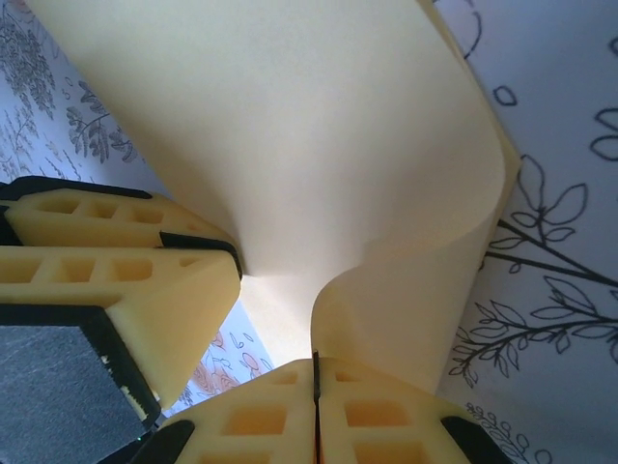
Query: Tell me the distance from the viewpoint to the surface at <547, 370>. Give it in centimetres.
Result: The distance from the camera to the surface at <547, 370> is 6.2 cm.
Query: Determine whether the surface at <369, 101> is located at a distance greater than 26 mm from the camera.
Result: Yes
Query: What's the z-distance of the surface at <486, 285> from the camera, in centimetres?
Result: The surface at <486, 285> appears at a camera distance of 6.3 cm.
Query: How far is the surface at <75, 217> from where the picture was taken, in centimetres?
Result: The depth of the surface at <75, 217> is 10.3 cm.
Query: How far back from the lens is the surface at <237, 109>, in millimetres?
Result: From the viewpoint of this photo, the surface at <237, 109> is 82 mm away.
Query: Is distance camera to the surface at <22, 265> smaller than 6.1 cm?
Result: No
